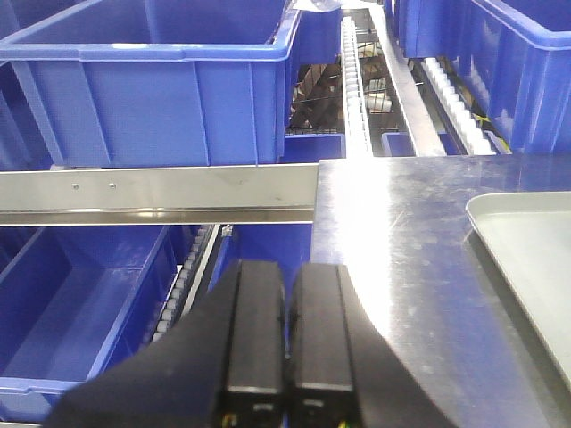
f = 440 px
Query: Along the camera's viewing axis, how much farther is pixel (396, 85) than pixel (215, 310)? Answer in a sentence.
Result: With pixel (215, 310) set to zero depth, pixel (396, 85) sits at 67.2 centimetres.
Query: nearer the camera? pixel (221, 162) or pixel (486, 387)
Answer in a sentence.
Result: Between pixel (486, 387) and pixel (221, 162), the nearer to the camera turns out to be pixel (486, 387).
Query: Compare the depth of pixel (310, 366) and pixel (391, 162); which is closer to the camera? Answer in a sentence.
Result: Of pixel (310, 366) and pixel (391, 162), the one in front from the camera's view is pixel (310, 366).
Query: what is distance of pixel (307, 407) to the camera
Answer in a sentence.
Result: From the lens, pixel (307, 407) is about 7.7 centimetres away.
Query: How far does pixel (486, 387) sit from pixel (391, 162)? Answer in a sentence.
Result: The distance separating pixel (391, 162) and pixel (486, 387) is roughly 32.3 centimetres.
